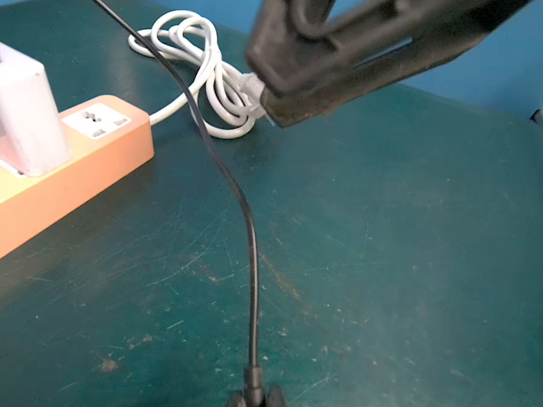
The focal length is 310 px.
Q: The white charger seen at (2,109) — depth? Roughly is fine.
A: 137 millimetres
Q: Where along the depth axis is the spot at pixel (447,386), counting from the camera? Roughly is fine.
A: 162 millimetres
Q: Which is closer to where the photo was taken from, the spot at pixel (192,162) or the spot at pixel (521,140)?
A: The spot at pixel (192,162)
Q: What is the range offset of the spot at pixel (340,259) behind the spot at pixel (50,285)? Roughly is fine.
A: 52 millimetres
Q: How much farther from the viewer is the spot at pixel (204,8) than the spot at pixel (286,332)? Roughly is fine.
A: 337 millimetres
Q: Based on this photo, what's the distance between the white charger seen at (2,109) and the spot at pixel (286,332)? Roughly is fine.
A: 171 millimetres
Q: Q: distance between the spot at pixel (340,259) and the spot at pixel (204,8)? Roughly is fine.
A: 466 millimetres
